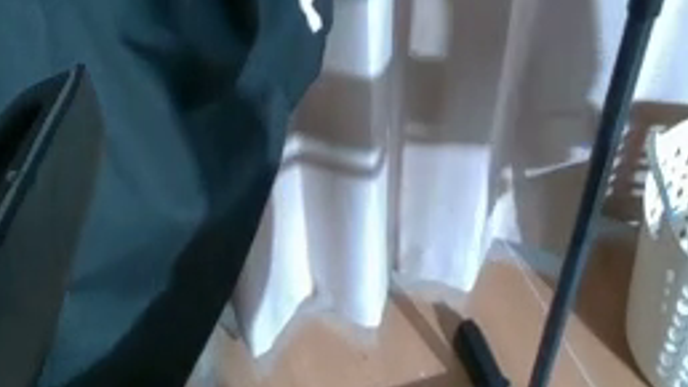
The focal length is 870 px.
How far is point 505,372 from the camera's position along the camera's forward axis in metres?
1.315

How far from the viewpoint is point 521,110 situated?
1.232m

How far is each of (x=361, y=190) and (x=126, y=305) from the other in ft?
2.211

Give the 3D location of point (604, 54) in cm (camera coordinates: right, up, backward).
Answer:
(34.3, 18.4, -112.9)

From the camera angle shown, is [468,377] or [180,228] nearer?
[180,228]

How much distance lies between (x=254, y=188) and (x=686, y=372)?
0.842 m

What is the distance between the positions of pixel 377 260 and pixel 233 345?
26.9 centimetres

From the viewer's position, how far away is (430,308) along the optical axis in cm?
139.3

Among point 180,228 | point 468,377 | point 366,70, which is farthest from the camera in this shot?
point 468,377

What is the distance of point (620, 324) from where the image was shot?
1376 millimetres

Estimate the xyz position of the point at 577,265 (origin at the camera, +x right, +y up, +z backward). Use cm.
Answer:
(24.5, -7.4, -91.4)

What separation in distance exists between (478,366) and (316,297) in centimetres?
26.3

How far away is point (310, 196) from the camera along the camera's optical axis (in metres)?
1.155

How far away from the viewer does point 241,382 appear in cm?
130.0

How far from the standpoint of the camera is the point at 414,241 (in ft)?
4.352

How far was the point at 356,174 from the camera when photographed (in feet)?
3.623

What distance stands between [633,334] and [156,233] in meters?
0.999

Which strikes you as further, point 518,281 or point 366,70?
point 518,281

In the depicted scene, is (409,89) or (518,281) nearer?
(409,89)

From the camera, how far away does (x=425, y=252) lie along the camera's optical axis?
134.1cm

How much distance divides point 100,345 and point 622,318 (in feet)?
3.567

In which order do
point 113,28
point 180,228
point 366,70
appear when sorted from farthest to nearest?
point 366,70
point 180,228
point 113,28

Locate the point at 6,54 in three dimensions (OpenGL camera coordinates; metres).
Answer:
(-0.136, 0.057, -0.350)
